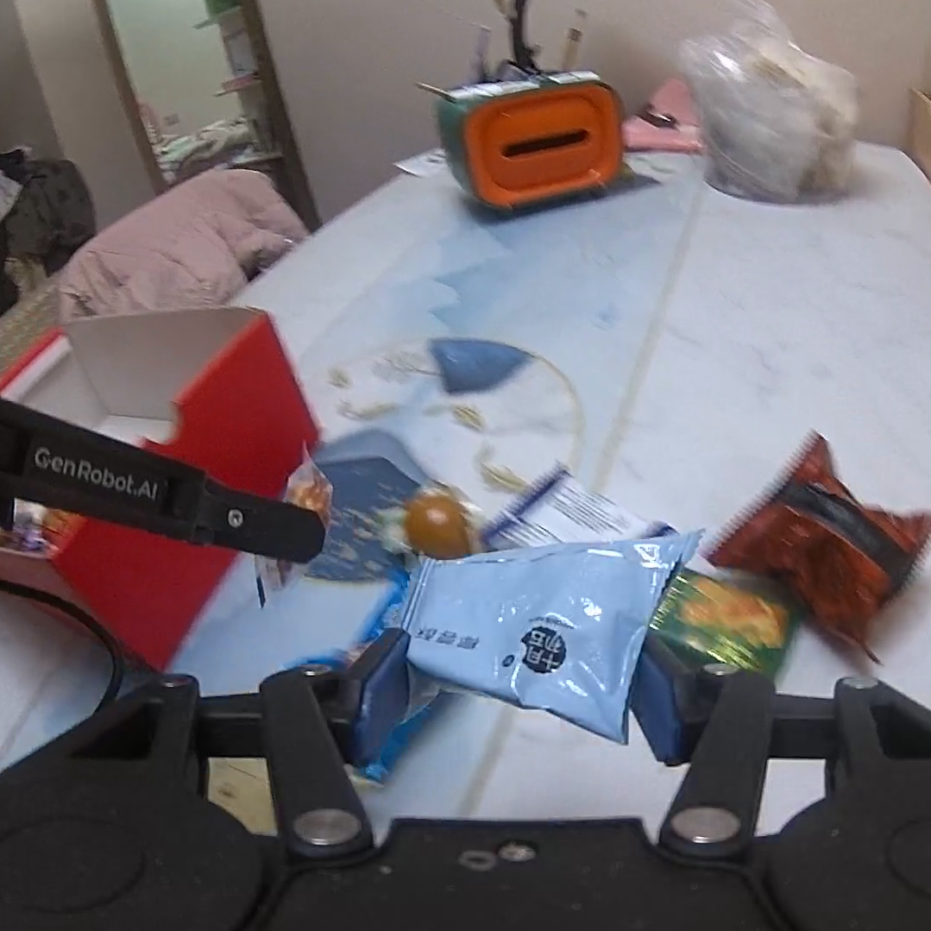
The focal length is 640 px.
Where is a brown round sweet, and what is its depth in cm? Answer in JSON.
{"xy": [434, 517], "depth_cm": 33.5}
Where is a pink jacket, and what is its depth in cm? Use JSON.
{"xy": [198, 241], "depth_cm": 103.5}
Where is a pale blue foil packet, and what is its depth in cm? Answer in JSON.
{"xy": [534, 626], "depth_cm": 13.8}
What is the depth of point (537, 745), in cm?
26.9
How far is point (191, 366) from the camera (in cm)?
44.0
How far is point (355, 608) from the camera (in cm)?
33.8
